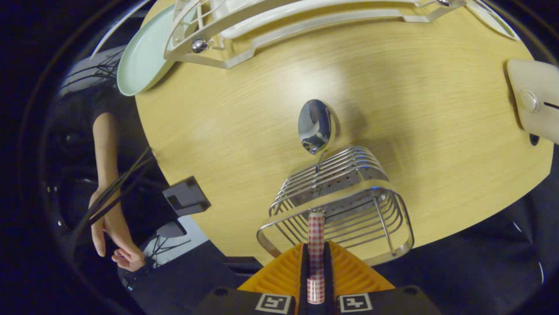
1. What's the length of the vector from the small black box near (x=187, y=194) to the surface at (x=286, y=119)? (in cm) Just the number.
19.5
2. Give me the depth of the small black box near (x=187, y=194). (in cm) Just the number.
25.4
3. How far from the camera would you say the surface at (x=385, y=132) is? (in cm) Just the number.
17.1
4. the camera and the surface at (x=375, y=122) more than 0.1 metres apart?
Yep.
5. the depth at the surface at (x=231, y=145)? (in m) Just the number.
0.219
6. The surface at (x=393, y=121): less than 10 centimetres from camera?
Nope.
